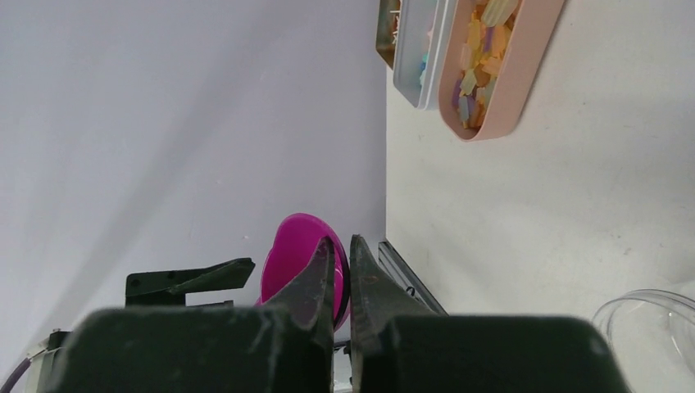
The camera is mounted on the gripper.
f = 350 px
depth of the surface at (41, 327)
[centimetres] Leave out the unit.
73.2
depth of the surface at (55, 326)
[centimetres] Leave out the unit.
73.9
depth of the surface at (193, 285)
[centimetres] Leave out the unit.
30.8
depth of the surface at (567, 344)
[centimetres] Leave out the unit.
2.9
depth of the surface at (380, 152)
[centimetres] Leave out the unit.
78.6
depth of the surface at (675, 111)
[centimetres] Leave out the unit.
21.2
